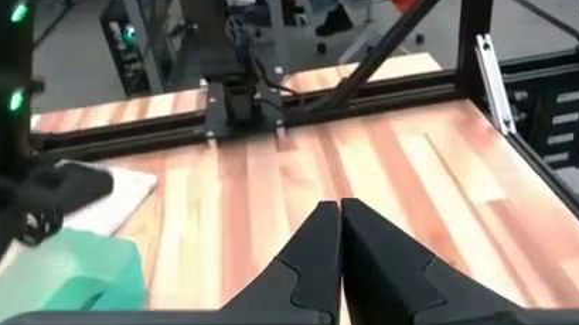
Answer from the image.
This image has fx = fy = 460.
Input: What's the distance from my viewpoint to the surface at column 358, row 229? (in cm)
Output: around 8.7 cm
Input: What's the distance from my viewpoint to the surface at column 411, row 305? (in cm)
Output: around 6.0 cm
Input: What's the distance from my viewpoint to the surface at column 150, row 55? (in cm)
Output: around 199.0 cm
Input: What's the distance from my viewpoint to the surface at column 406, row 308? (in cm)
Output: around 6.0 cm
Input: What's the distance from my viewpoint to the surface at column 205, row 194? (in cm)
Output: around 62.3 cm
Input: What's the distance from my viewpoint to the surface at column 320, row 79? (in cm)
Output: around 82.9 cm
